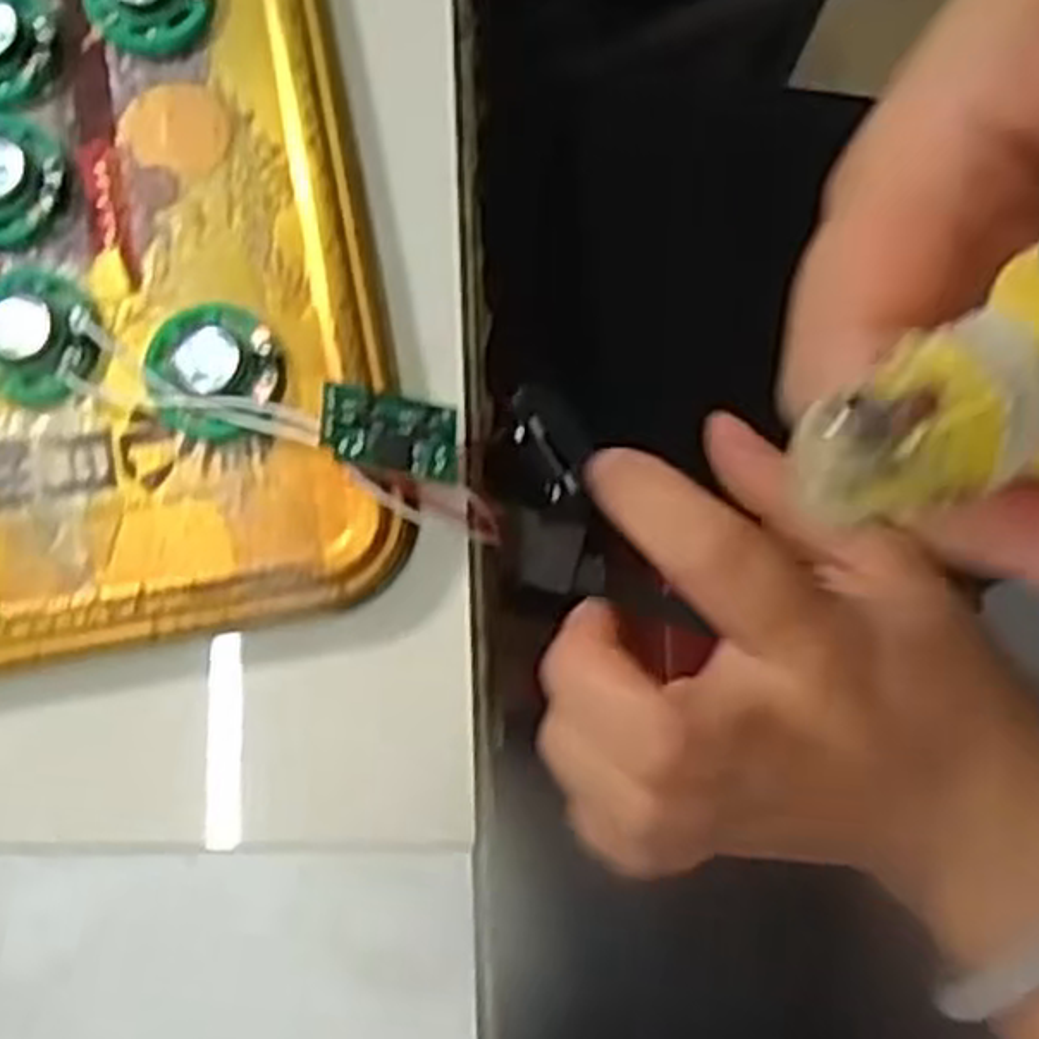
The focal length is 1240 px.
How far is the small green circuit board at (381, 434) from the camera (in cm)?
24.8
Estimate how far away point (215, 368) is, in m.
0.247
